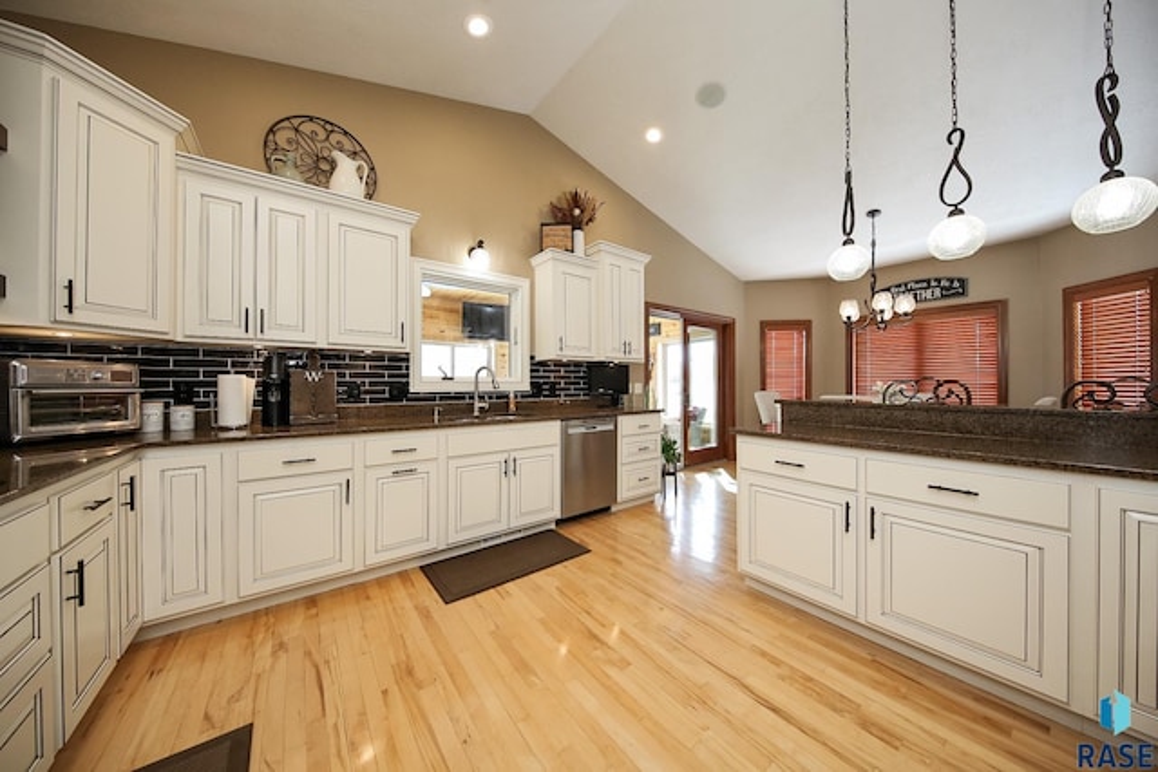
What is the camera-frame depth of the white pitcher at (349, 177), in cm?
256.2
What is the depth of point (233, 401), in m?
2.125
